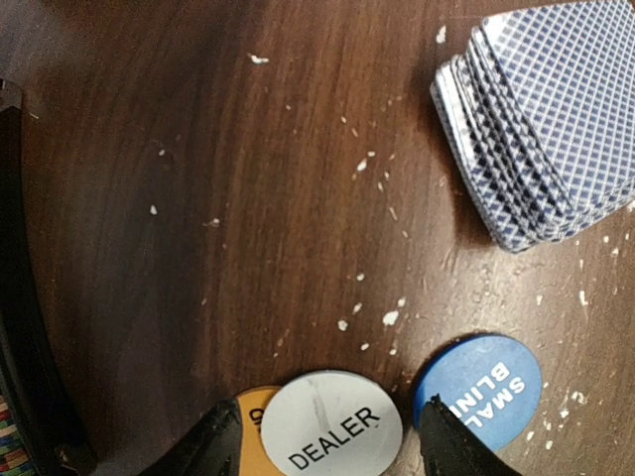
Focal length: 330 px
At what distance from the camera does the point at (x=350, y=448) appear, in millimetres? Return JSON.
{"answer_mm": 97}
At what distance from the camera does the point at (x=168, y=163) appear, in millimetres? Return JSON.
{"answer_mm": 109}
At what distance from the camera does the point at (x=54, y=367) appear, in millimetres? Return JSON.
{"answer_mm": 111}
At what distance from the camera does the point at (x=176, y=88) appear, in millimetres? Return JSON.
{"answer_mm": 109}
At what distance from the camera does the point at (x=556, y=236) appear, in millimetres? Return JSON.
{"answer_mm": 77}
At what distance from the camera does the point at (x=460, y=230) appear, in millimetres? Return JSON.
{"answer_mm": 103}
